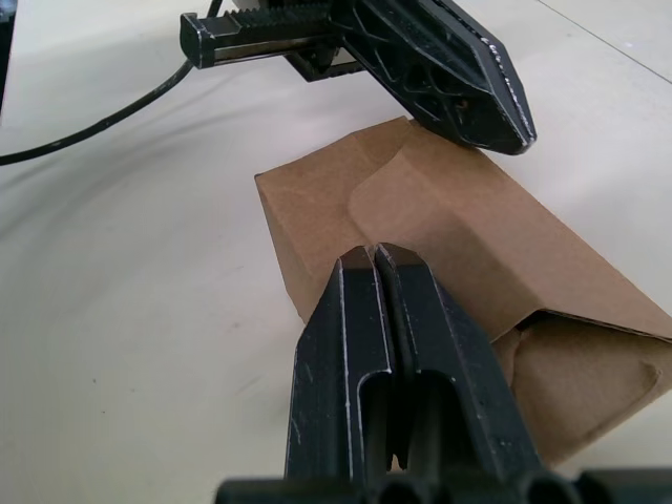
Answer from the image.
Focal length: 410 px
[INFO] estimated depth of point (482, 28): 4.5 in.
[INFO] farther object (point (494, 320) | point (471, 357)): Point (494, 320).
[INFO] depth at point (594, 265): 3.8 in.
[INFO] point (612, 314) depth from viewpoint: 3.4 in.
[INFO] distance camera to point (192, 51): 4.6 in.
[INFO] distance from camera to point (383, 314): 2.7 in.
